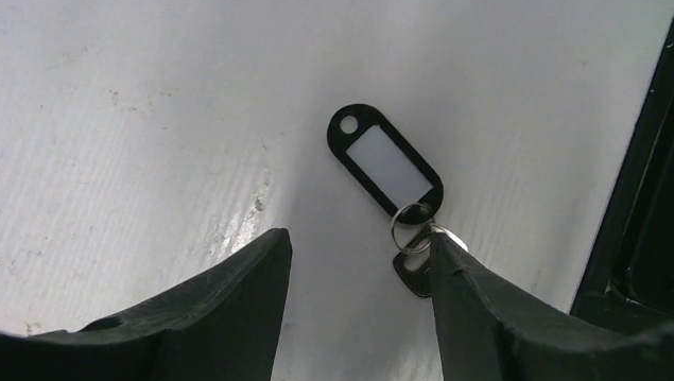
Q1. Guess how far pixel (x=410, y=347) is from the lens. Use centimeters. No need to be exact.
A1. That's 16 cm.

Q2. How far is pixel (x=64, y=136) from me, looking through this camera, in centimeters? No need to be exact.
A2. 16 cm from the camera.

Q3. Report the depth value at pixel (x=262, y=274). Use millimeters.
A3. Looks like 114 mm.

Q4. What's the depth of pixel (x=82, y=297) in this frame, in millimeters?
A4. Pixel (x=82, y=297) sits about 165 mm away.

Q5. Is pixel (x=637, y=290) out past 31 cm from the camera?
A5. No.

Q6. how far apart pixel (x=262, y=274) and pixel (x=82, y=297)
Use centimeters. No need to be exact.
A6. Approximately 9 cm.

